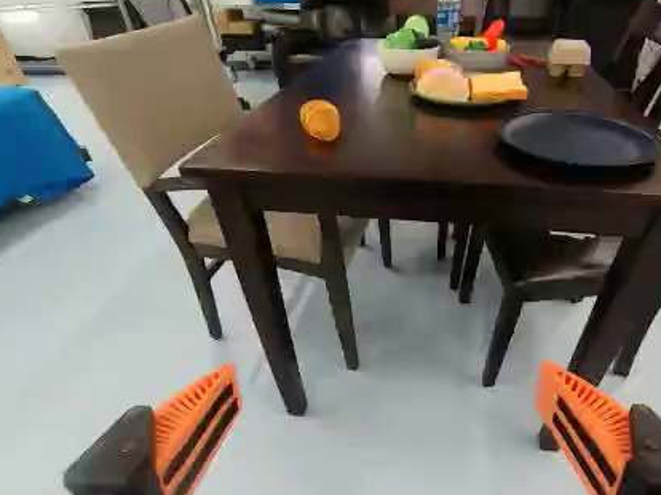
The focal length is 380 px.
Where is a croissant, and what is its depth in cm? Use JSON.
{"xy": [323, 122], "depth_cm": 63.5}
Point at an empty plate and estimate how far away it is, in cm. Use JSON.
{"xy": [580, 141], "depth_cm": 63.2}
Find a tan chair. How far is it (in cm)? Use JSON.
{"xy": [125, 91], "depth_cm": 78.5}
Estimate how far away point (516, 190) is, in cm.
52.1
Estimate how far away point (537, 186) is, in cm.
51.4
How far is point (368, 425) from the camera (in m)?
1.018
